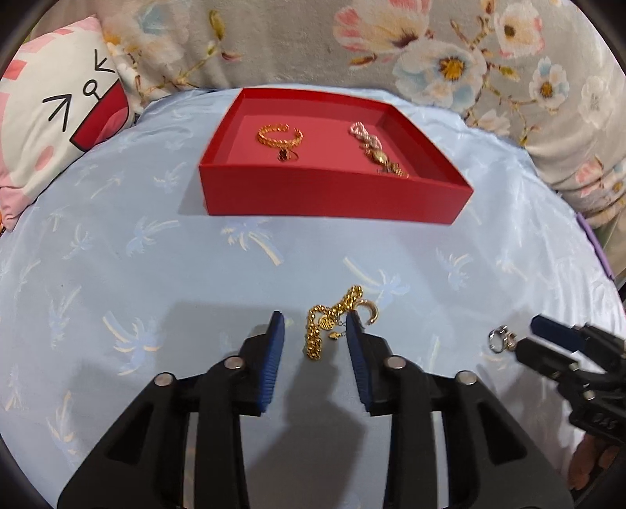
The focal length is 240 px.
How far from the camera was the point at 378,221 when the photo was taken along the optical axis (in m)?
0.209

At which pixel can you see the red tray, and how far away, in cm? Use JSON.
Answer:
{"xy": [333, 193], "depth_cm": 18.0}

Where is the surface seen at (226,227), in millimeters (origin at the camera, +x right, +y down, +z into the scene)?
(-67, -21, 179)

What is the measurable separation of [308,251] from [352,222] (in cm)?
5.1

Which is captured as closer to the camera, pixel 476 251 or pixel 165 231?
pixel 165 231

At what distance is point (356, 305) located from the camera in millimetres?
150

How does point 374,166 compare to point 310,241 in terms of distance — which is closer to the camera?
point 310,241

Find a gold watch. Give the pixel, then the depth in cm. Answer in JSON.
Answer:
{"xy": [384, 162], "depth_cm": 27.1}

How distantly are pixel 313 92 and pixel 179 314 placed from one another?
0.347m

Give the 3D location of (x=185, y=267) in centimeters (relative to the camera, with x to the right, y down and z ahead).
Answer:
(-8.8, 0.9, 15.0)

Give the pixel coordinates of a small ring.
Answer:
[287,155]

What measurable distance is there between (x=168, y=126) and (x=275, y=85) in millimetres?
231

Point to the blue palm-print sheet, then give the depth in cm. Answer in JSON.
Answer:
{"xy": [156, 255], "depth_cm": 15.2}

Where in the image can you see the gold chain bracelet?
(327, 328)

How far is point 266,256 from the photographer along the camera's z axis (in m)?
0.167

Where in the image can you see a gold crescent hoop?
(372, 309)

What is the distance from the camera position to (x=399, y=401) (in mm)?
59

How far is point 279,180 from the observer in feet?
0.544

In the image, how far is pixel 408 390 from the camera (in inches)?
2.43

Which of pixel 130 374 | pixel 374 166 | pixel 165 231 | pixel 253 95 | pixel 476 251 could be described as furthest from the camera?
pixel 253 95

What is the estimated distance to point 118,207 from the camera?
6.95 inches

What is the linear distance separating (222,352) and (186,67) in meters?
0.519

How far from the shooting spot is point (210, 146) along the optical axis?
170mm
